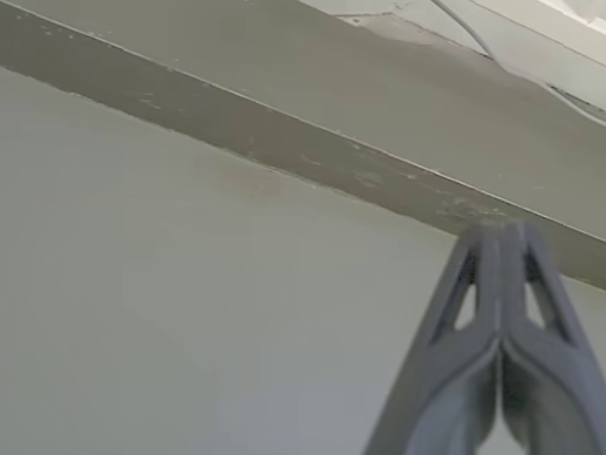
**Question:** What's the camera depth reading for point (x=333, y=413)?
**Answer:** Roughly 593 millimetres from the viewpoint.

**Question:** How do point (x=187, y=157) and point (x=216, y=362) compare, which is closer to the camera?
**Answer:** I'd say point (x=216, y=362).

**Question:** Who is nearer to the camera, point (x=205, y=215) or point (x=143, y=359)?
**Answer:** Looks like point (x=143, y=359).

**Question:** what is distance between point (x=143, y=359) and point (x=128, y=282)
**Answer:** The distance is about 77 millimetres.

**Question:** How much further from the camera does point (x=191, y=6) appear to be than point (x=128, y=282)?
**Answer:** Looks like 183 millimetres.

